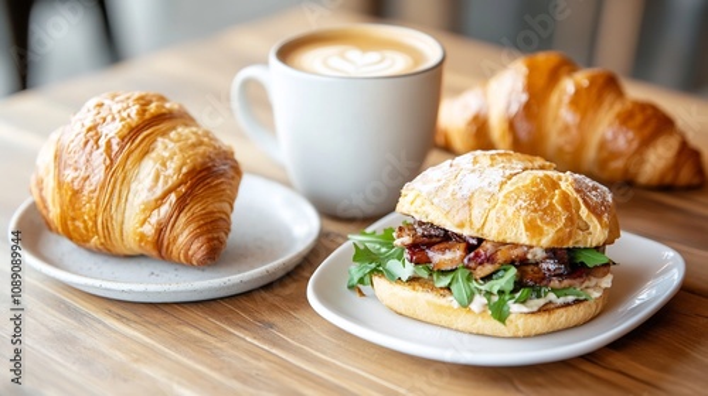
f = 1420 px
**Question:** If I set the background croissant at 571,123 beside the sandwich bottom bun at 480,323, which one is bigger?
**Answer:** The background croissant.

**Question:** Can you tell how far the sandwich top bun at 513,201 is from the camera in mm?
**Answer:** Approx. 649mm.

**Question:** The background croissant at 571,123 and the sandwich bottom bun at 480,323: distance in mm?
**Answer:** Approx. 214mm.

**Question:** Length of the sandwich top bun at 513,201 in mm?
**Answer:** Approx. 98mm.

**Question:** How far does the camera sit from the sandwich bottom bun at 480,323 in mm?
**Answer:** Approx. 647mm.

